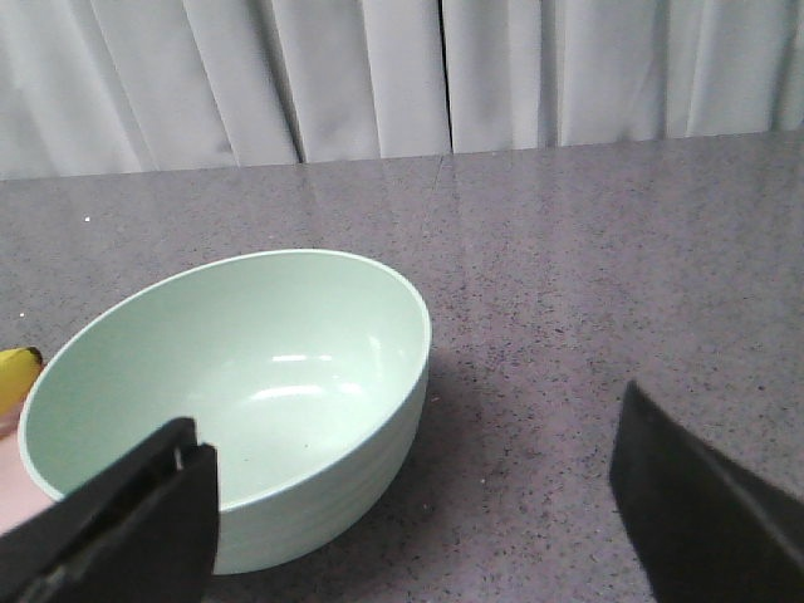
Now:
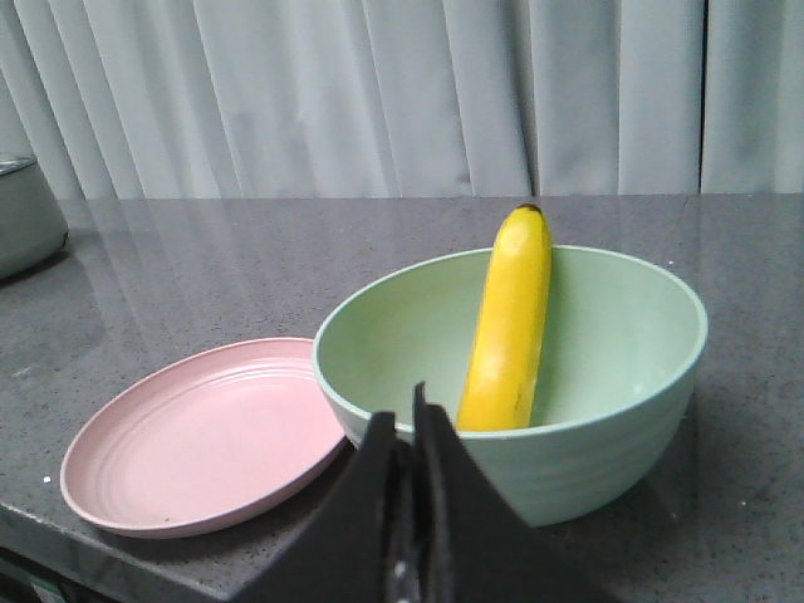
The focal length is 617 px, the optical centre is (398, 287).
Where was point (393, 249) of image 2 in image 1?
[150, 237]
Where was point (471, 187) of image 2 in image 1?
[234, 156]
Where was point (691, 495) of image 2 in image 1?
[440, 482]
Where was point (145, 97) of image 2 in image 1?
out of view
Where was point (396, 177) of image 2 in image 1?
[147, 148]
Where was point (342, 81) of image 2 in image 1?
[63, 41]
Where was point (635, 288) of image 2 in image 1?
[376, 290]
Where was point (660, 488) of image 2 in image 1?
[413, 479]
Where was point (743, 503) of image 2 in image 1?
[482, 481]
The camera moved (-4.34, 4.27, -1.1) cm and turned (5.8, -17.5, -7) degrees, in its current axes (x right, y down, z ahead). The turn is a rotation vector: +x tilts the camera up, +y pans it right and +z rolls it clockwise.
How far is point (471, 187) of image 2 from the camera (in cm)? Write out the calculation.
Match in image 1: (234, 156)
Lens distortion: small
Corrected for the turn = (234, 156) rotated by (-5.8, 17.5, 7) degrees = (440, 216)
Disparity in x = 440 - 471 = -31 px
Pixels from centre = 440 - 398 = 42 px
Depth = (focal length * move right - pixels from centre * move ahead) / disparity = (617 * (-4.34) - 42 * (-1.1)) / (-31) = (-2677.78 - (-46.2)) / (-31) = -2631.58 / (-31) = 84.9 cm
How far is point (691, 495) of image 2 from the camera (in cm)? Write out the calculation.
Match in image 1: (440, 482)
Lens distortion: small
Corrected for the turn = (440, 482) rotated by (-5.8, 17.5, 7) degrees = (613, 586)
Disparity in y = 586 - 495 = 91 px
Pixels from centre = 586 - 287 = 299 px
Depth = (focal length * move down - pixels from centre * move ahead) / disparity = (617 * 4.27 - 299 * (-1.1)) / 91 = (2634.59 - (-328.9)) / 91 = 2963.49 / 91 = 32.6 cm
